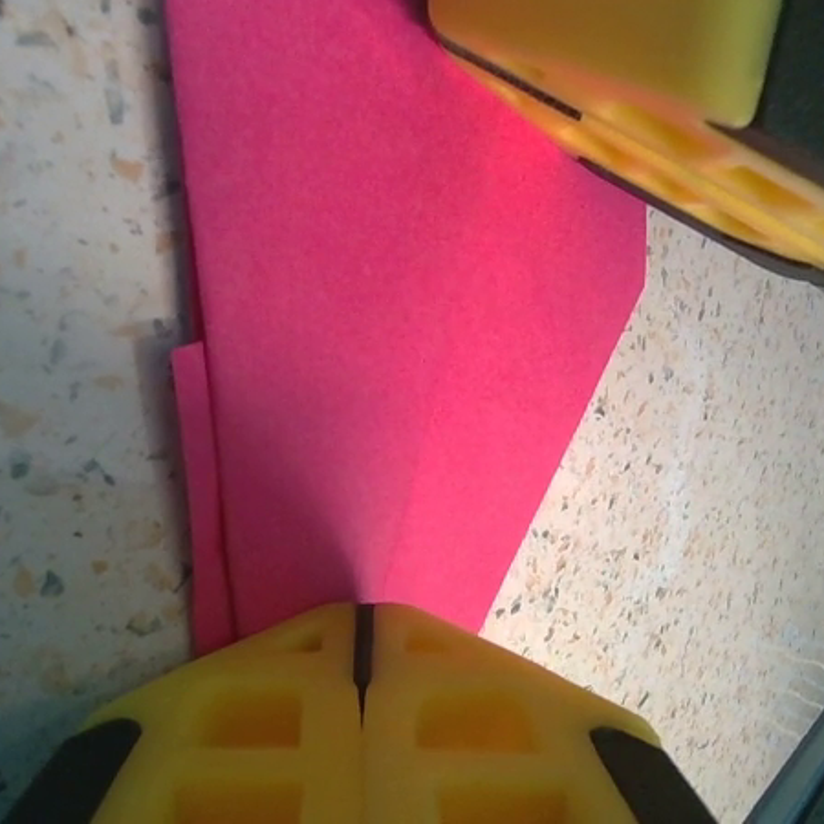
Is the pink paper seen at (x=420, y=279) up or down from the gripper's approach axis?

up

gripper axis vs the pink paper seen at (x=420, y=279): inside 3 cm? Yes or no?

no

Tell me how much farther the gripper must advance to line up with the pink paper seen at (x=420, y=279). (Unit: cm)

1.8 cm

